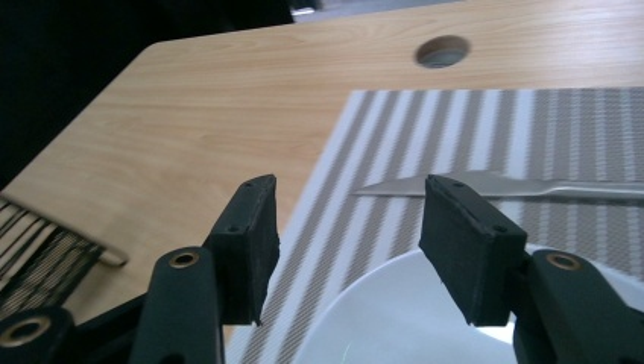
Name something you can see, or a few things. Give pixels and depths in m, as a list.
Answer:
- knife (488, 182): 0.214 m

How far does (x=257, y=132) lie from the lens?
0.339 m

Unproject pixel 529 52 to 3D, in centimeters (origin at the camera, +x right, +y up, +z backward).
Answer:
(17.1, 10.6, -26.9)

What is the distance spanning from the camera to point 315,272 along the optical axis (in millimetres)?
223

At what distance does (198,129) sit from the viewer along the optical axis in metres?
0.384

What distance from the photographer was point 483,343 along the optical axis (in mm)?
164

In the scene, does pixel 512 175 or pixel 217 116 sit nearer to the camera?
pixel 512 175

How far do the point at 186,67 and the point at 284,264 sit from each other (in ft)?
1.315

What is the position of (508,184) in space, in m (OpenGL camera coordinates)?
(0.119, -0.002, -0.209)

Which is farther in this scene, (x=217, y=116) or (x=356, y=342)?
(x=217, y=116)

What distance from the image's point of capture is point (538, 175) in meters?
0.206

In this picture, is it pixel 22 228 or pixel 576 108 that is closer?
pixel 576 108

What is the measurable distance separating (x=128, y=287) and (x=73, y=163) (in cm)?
27.8

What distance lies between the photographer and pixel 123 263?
29.6 cm

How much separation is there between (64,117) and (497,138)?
4.398ft

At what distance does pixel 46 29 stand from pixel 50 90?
186mm

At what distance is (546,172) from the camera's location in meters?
0.206

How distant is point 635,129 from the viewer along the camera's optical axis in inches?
7.93
